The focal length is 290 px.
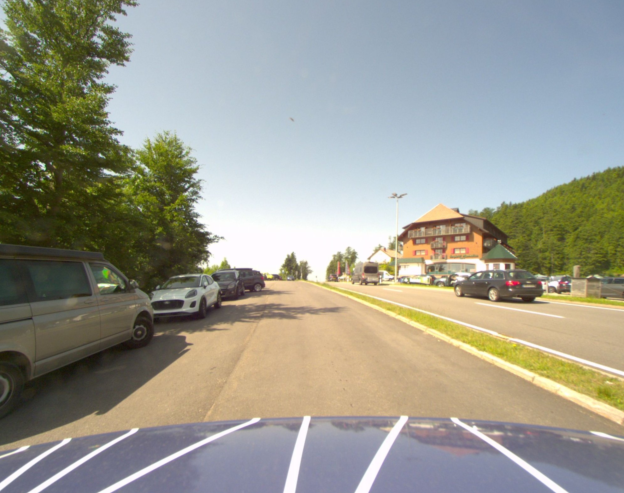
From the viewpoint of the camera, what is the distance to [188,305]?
8792 millimetres

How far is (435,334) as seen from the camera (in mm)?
6430

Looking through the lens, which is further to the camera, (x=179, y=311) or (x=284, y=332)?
(x=179, y=311)

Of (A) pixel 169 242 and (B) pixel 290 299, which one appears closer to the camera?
(B) pixel 290 299

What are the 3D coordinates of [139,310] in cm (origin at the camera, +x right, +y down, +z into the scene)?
(-367, 137, 597)

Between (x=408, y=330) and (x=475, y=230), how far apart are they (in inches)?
2655

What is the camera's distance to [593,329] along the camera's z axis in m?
7.08

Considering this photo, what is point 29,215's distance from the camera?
7112 millimetres

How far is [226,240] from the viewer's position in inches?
754

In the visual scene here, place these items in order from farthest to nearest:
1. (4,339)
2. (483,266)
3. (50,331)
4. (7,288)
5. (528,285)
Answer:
(483,266)
(528,285)
(50,331)
(7,288)
(4,339)

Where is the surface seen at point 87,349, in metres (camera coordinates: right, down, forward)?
(-3.56, 1.64, 4.36)

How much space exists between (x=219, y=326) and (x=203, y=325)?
2.42ft

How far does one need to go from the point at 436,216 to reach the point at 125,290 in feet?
239

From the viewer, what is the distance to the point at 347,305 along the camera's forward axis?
12.8m

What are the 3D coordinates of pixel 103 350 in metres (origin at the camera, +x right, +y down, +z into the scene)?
(-3.56, 1.78, 4.69)

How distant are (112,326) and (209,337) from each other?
2536mm

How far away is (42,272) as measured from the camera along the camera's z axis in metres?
3.95

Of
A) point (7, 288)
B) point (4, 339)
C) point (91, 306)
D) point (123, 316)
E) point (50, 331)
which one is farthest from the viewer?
point (123, 316)

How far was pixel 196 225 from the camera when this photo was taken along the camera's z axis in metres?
16.8

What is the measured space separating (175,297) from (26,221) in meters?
4.23

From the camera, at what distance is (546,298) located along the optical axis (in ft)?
36.1

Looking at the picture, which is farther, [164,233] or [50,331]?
[164,233]

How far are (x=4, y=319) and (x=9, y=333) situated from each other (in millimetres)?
164
